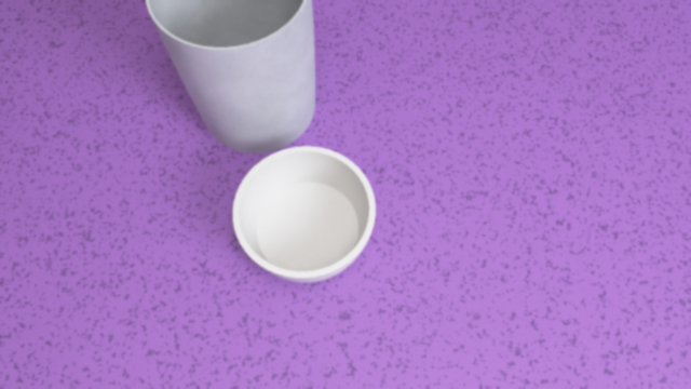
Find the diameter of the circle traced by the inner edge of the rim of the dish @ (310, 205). 6.9 cm
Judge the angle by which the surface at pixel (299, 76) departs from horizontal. 88 degrees
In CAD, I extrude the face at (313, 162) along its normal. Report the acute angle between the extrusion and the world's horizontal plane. 10 degrees
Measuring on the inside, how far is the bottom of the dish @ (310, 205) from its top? 2.8 cm
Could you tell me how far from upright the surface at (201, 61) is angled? 0 degrees
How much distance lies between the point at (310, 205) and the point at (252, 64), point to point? 9.5 cm
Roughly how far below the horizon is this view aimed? 65 degrees
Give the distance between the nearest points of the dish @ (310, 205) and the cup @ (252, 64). 1.8 cm
